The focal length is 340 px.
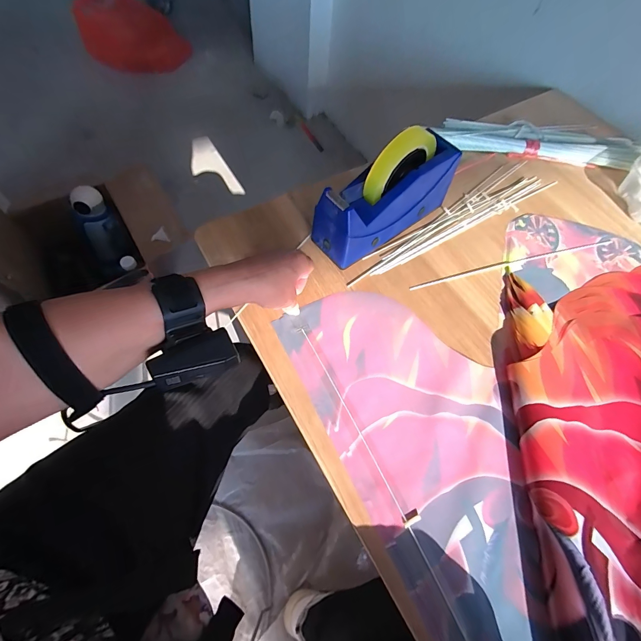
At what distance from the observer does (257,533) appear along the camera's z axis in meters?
0.771

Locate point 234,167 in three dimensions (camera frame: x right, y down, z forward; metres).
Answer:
(-0.382, -0.682, 1.527)

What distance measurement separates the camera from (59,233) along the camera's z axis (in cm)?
87.0

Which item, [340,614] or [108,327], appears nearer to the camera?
[108,327]

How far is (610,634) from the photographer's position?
0.932 ft

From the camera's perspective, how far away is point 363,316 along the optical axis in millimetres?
434

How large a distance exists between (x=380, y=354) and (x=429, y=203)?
0.237 metres

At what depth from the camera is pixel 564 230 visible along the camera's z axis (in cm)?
51.5

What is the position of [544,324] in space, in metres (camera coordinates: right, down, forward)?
(0.278, 0.005, 0.426)

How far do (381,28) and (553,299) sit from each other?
1.302m

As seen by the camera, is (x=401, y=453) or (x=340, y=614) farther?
(x=340, y=614)

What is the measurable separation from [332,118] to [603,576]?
1498 millimetres

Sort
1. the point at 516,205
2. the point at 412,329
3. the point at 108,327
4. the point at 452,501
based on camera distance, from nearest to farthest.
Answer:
the point at 108,327, the point at 452,501, the point at 412,329, the point at 516,205

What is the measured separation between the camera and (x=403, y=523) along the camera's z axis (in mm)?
336

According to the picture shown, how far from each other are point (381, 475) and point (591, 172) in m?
0.616

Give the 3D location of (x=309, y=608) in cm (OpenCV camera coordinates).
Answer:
(-2.2, 54.9, 65.4)

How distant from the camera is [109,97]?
1441mm

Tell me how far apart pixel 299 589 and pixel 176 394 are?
1.935 ft

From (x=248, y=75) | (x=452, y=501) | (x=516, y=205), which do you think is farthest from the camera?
(x=248, y=75)

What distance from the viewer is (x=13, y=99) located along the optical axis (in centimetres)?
139.6

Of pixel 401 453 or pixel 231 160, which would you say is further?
pixel 231 160

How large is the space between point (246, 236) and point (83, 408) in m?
0.311

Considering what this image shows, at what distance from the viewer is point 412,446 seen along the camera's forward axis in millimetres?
368
